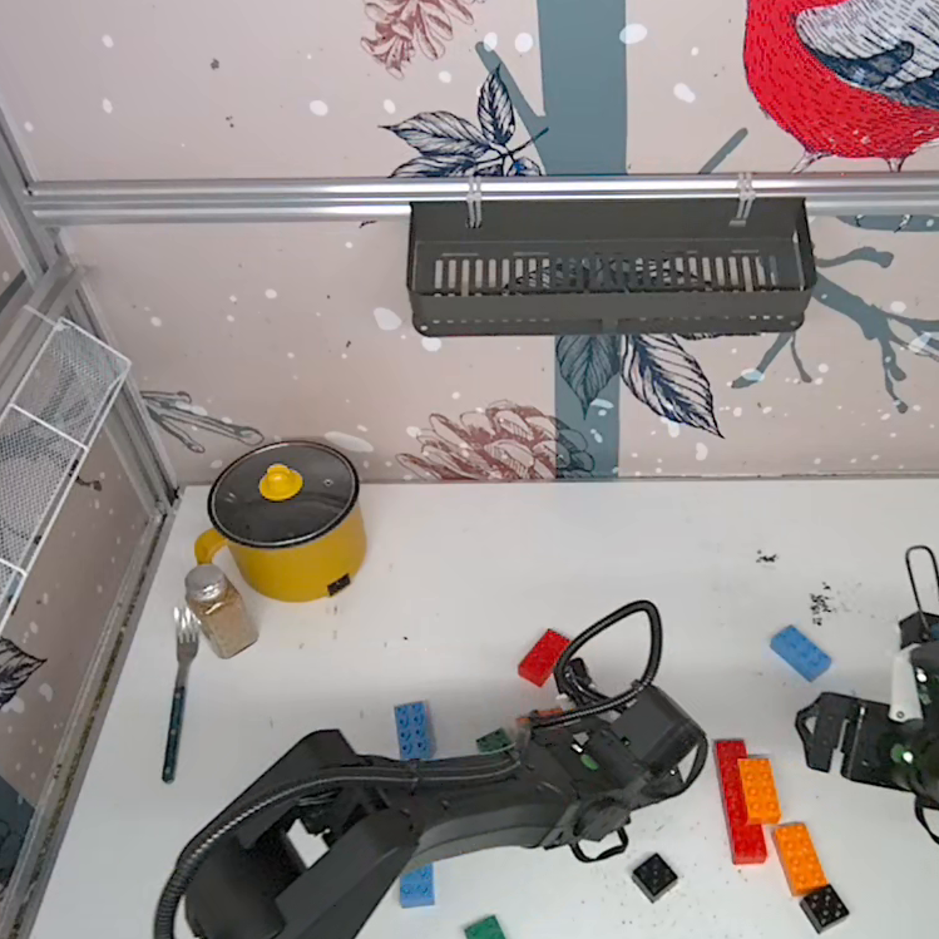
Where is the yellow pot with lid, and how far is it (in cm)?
(286, 532), 101.7 cm
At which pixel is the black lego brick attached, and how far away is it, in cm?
(824, 907), 85.1 cm
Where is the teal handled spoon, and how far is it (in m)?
(186, 628), 1.075 m
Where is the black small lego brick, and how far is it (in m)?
(653, 873), 0.870 m
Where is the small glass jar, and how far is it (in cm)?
(226, 621), 101.6 cm
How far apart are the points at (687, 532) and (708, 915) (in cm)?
49.6
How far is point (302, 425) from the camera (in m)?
1.210
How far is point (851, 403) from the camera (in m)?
1.193
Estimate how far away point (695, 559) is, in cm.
115.1
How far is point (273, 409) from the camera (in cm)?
119.2
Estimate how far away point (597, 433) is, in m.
1.221
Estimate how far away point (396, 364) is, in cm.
113.9
